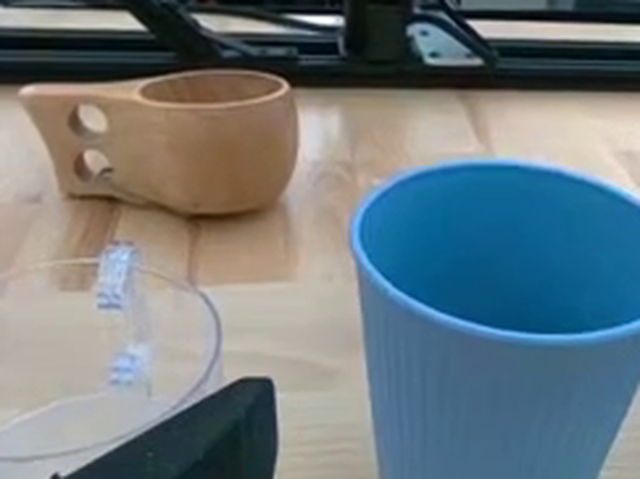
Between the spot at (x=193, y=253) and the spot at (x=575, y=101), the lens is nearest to the spot at (x=193, y=253).
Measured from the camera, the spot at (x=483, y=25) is 32 inches away.
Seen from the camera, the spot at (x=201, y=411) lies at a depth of 4 inches.
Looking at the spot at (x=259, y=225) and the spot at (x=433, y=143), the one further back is the spot at (x=433, y=143).
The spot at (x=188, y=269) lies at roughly 18 inches from the camera.
